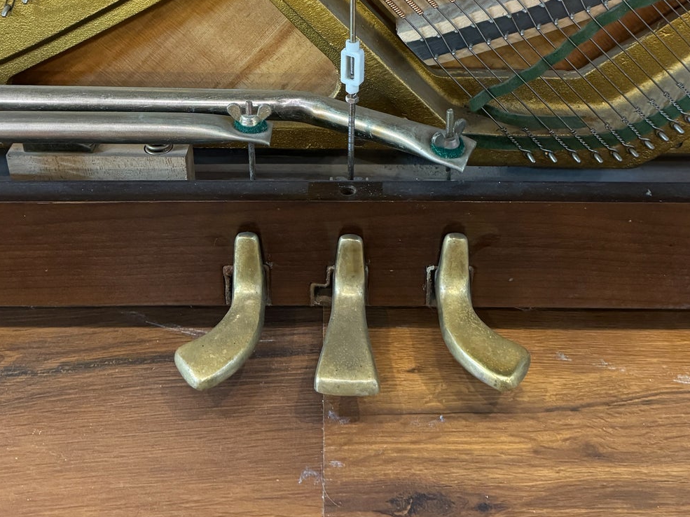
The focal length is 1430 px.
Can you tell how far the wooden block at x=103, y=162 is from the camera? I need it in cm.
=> 118.8 cm
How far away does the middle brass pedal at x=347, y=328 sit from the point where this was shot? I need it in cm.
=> 105.2 cm
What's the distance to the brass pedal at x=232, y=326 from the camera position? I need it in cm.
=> 105.9 cm
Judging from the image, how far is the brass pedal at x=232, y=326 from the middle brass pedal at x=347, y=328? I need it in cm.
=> 8.6 cm
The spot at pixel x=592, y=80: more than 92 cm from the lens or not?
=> Yes
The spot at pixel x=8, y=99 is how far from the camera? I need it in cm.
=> 113.0 cm
